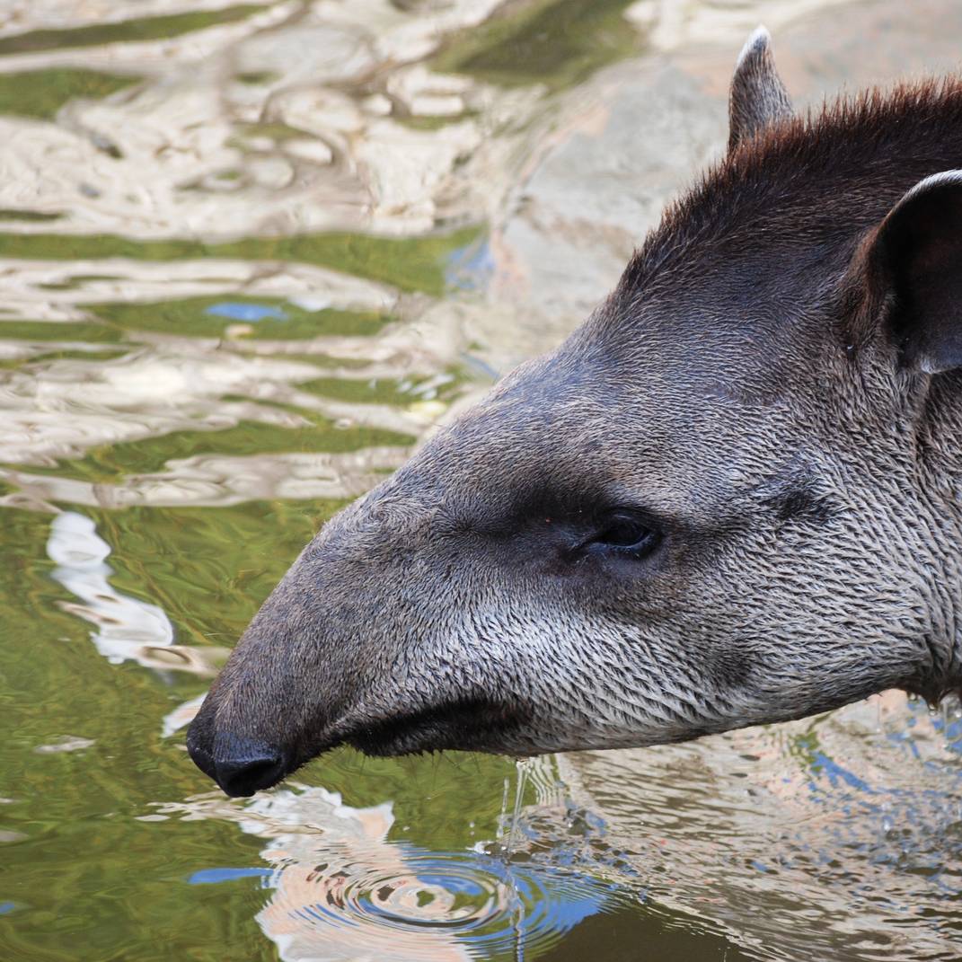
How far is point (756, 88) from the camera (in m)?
4.816
